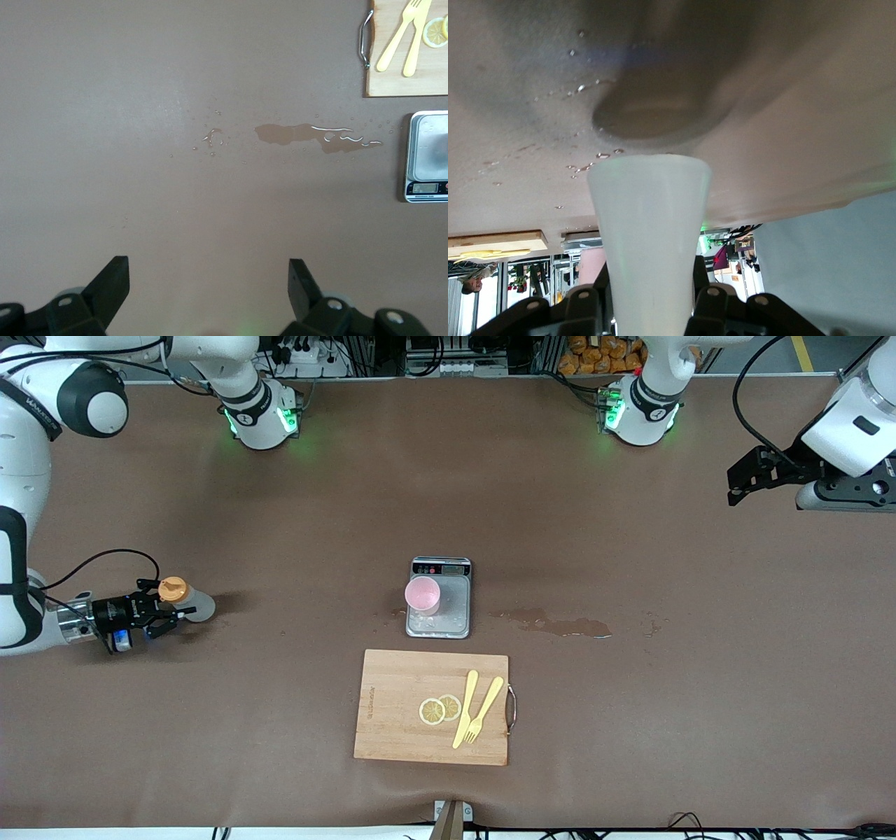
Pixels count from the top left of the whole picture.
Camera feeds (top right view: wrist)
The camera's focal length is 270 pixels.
What's the range from the camera to the point at (535,168)?
(A) 30 cm
(B) 19 cm
B
Is the point at (607,57) more than 5 cm from where the picture was taken?
(A) Yes
(B) No
A
Tell me the distance between the camera and the bottle at (649,210).
(A) 4 cm
(B) 12 cm
(C) 7 cm
(D) 21 cm
B
